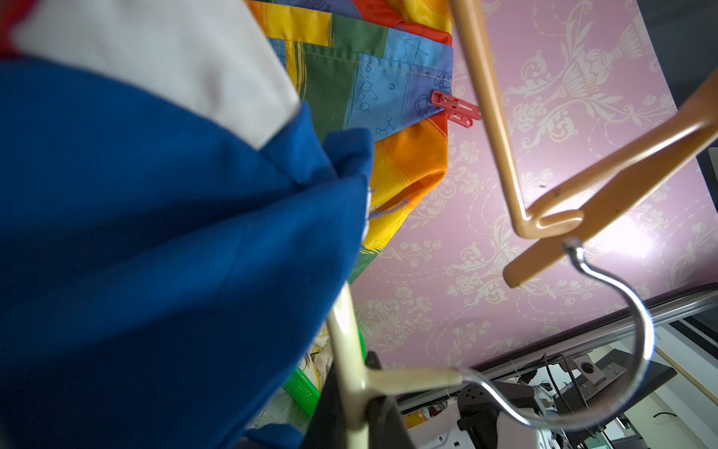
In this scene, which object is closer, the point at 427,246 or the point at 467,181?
the point at 467,181

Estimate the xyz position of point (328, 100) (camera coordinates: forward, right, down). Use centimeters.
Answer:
(25.1, -2.7, -11.2)

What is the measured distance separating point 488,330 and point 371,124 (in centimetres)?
67.7

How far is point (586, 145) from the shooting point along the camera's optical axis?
1.737 feet

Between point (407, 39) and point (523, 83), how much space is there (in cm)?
41.7

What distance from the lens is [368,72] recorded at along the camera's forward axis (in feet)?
0.79

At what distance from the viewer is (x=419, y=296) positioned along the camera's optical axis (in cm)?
70.0

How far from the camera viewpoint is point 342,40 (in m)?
0.23

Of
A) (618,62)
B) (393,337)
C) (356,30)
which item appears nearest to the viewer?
(356,30)

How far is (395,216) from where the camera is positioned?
27.3 centimetres

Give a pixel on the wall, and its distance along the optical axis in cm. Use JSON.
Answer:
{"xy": [618, 242], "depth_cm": 57.5}

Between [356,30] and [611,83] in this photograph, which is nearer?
[356,30]

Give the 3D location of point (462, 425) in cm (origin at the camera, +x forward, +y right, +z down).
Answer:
(38.5, 16.3, 29.4)

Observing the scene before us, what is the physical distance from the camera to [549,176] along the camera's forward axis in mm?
558

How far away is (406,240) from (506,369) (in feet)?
1.44

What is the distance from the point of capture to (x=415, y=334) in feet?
2.43

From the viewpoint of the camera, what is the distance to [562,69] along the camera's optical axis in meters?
0.50

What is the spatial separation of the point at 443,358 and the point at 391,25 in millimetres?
790
